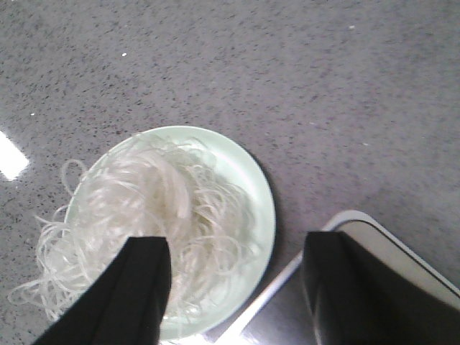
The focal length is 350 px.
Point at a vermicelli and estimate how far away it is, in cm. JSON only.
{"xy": [158, 208], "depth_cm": 27.3}
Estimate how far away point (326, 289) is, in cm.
8.4
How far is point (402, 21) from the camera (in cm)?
36.7
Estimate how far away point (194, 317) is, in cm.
28.1
